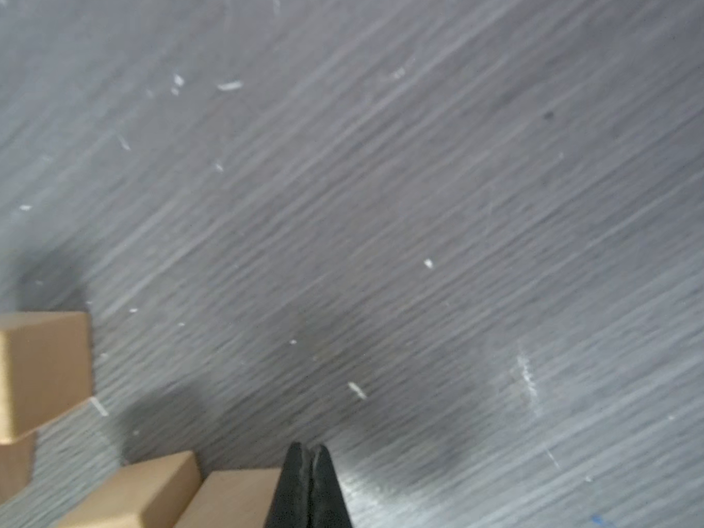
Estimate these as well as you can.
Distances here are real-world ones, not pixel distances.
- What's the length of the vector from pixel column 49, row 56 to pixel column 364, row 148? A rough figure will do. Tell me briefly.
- Roughly 11 cm.
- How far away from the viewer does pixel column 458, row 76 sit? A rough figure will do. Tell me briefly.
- Roughly 10 cm from the viewpoint.
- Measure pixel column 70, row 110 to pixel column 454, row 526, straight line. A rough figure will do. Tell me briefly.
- ~17 cm
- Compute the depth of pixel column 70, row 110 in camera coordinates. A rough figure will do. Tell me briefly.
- It's 11 cm away.
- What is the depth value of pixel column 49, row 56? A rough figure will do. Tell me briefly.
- 11 cm or so.
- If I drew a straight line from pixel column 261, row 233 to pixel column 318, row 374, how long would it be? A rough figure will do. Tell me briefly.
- About 4 cm.
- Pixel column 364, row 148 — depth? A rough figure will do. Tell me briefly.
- Close to 10 cm.
